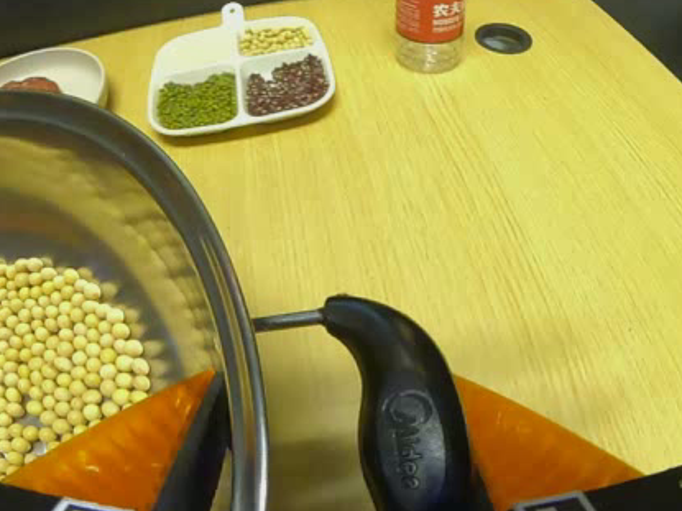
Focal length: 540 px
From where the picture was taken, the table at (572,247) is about 12 inches away.
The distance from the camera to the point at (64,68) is 17 inches.
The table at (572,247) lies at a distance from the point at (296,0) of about 16 inches.
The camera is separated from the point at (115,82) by 18 inches.
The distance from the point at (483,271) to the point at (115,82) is 15 inches.
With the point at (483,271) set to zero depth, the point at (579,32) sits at 6 inches.
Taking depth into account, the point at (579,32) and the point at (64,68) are 21 inches apart.
